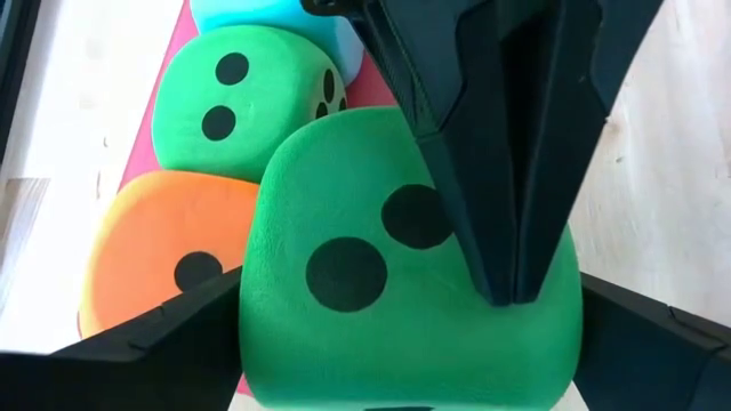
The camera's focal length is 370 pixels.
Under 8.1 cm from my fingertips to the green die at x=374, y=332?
Yes
